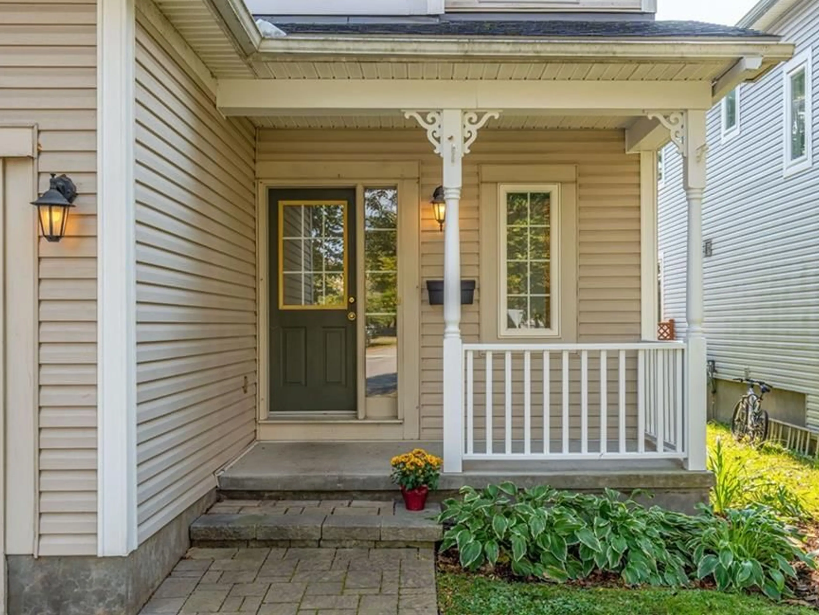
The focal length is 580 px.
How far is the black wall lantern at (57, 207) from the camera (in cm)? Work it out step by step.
Endpoints: (64, 174), (43, 237)
True size ≈ 30.4 cm
Size in the image = √((64 - 43)² + (237 - 174)²) = 66 px
Depth = focal length × true size / size in the image = 580 × 30.4 / 66 = 267.2 cm
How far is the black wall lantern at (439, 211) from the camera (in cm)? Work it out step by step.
Endpoints: (436, 187), (441, 231)
True size ≈ 37.0 cm
Size in the image = √((441 - 436)² + (231 - 187)²) = 44 px
Depth = focal length × true size / size in the image = 580 × 37.0 / 44 = 487.7 cm
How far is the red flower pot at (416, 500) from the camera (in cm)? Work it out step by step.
Endpoints: (400, 491), (429, 491)
True size ≈ 18.3 cm
Size in the image = 429 - 400 = 29 px
Depth = focal length × true size / size in the image = 580 × 18.3 / 29 = 366.0 cm
